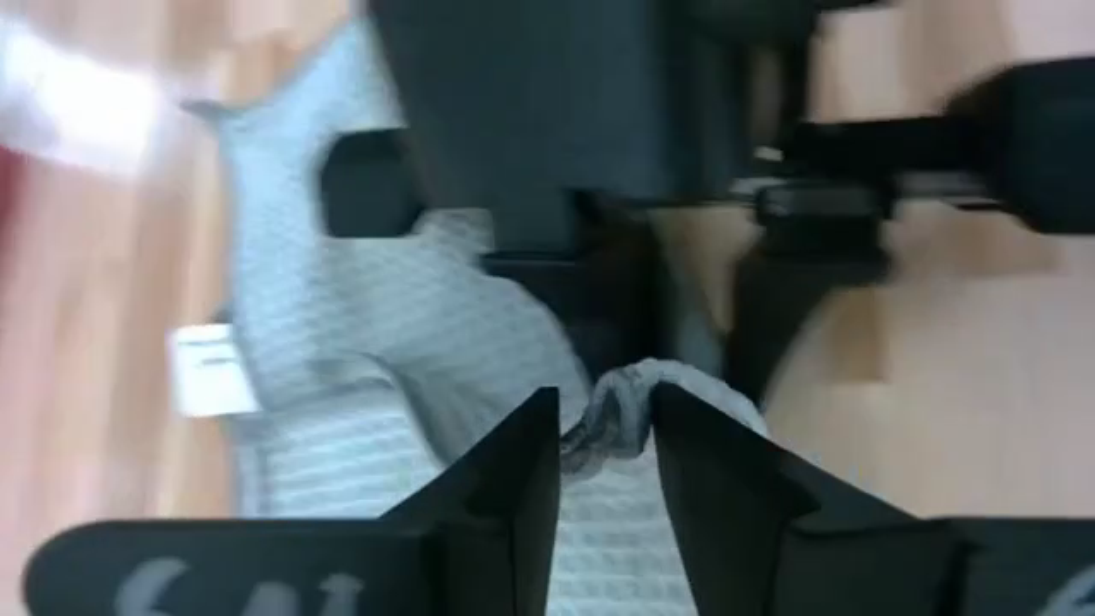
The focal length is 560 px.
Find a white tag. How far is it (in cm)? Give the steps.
Pixel: (214, 392)
Edges: (209, 326), (217, 414)
Apparent span = √((217 − 209)² + (414 − 326)²) = 88 px
Physical span ≈ 3.7 cm
Depth = focal length × physical span / apparent span = 560 × 3.7 / 88 = 23.5 cm
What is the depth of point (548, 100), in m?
0.072
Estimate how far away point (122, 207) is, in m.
0.272
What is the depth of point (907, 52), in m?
0.164
